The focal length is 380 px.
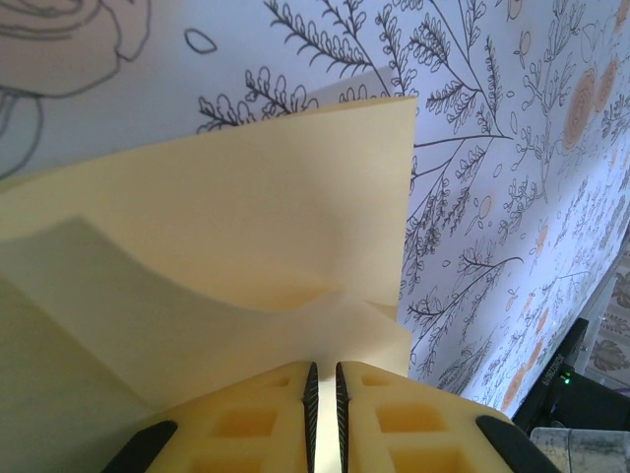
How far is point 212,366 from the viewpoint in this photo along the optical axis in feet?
0.234

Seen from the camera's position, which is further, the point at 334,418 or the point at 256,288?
the point at 334,418

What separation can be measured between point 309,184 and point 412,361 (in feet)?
0.300

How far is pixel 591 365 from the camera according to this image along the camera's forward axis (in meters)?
0.615

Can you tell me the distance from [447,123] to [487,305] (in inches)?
4.26

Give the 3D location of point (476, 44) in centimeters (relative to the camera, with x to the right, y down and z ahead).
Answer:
(4.3, -5.2, 10.3)

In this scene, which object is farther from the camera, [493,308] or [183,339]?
[493,308]

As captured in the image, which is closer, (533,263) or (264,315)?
(264,315)

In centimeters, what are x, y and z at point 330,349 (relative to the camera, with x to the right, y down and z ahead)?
(0.3, 2.8, 9.5)

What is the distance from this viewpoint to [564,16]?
0.455 ft

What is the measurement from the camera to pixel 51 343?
0.051m

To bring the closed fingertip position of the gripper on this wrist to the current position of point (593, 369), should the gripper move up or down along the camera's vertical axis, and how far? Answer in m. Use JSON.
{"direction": "down", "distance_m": 0.179}

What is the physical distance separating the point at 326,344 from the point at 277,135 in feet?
0.172

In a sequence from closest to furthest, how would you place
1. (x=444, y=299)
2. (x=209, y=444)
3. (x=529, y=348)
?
1. (x=209, y=444)
2. (x=444, y=299)
3. (x=529, y=348)

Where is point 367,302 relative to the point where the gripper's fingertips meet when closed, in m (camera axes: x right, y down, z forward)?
(0.011, -0.017, 0.007)

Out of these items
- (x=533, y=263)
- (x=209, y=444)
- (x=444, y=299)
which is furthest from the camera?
(x=533, y=263)

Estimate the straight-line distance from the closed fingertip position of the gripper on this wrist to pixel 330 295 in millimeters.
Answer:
21

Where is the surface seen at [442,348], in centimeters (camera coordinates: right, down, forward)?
(5.0, 4.5, 15.5)

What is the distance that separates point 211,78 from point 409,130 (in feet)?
0.167

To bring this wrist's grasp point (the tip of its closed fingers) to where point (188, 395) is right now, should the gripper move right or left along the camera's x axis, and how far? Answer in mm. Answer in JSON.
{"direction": "left", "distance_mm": 26}

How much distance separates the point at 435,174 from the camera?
0.109 metres

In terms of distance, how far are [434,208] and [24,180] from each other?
0.098m

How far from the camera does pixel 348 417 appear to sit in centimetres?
6.7

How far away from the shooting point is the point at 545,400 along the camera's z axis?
0.360m

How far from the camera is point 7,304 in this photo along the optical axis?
0.150ft

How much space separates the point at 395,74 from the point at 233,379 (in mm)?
73

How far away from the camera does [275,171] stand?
67mm
